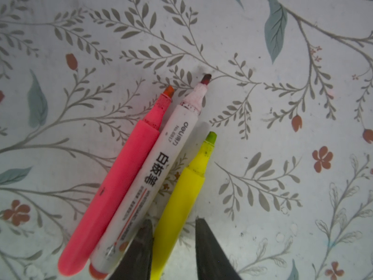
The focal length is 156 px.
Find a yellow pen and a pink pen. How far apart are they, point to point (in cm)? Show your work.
Yellow pen: pixel (183, 191), depth ≈ 9.2 cm
Pink pen: pixel (115, 184), depth ≈ 9.0 cm
Gap in the image plane ≈ 3.9 cm
Depth gap = 9.2 - 9.0 = 0.2 cm
Total distance = √(gap in the image plane² + depth gap²) = √(3.9² + 0.2²) = 3.9 cm
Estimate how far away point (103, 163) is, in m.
0.103
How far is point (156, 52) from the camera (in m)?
0.102
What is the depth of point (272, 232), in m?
0.111
